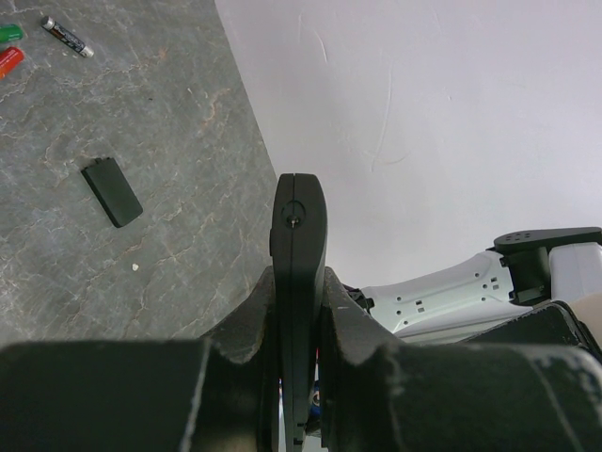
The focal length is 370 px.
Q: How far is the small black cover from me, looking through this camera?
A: 12.5 inches
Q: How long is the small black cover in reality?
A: 2.3 inches
